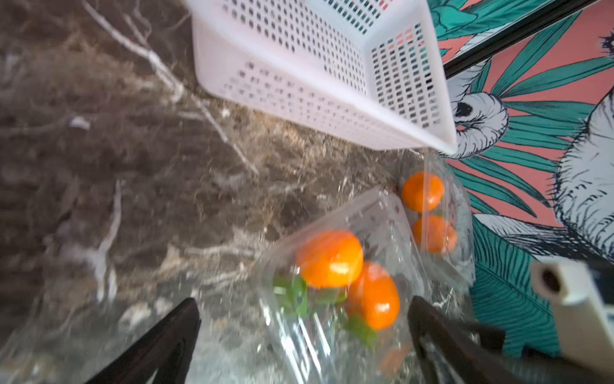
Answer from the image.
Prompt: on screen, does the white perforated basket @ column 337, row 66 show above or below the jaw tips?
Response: above

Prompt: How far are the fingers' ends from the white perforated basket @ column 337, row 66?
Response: 32.3 centimeters

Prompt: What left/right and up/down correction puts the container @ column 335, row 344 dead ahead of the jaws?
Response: right 3.7 centimeters, down 15.5 centimeters

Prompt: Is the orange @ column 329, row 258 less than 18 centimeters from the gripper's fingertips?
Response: yes

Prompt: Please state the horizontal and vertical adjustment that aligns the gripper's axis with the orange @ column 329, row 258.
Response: right 2.4 centimeters, down 4.6 centimeters

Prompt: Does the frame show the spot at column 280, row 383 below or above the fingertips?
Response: below

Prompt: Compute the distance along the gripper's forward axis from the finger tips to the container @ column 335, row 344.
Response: 7.0 centimeters

